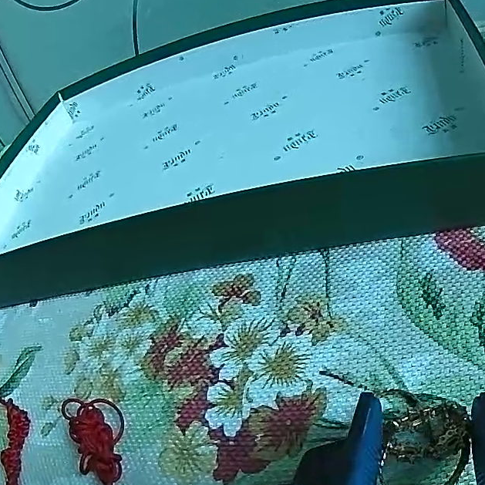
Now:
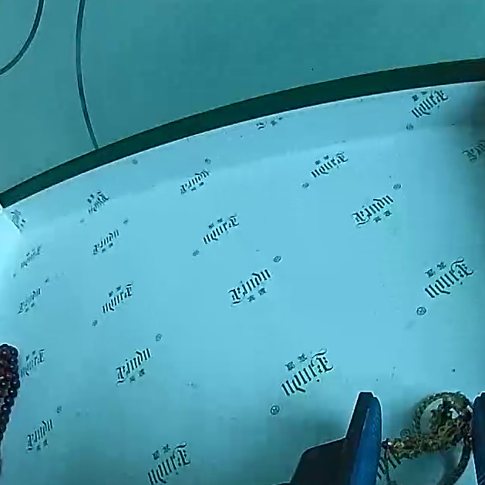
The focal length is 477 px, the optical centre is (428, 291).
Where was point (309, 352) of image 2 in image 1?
[302, 132]
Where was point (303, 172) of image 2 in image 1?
[303, 59]
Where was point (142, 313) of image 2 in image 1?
[184, 136]
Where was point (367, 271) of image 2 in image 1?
[343, 97]
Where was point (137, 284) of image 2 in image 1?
[181, 124]
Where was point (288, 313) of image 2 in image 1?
[290, 119]
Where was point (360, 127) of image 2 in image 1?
[344, 33]
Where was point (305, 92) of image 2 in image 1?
[308, 9]
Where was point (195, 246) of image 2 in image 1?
[225, 101]
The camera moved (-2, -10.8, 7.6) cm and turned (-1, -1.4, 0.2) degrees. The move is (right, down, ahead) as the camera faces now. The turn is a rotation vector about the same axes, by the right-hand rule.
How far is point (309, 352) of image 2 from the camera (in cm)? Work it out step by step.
Same point in image 1: (302, 132)
Lens distortion: too large to triangulate
Estimated depth ≈ 15.8 cm
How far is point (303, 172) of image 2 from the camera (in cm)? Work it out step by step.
Same point in image 1: (303, 59)
Lens distortion: too large to triangulate
Estimated depth ≈ 21.6 cm
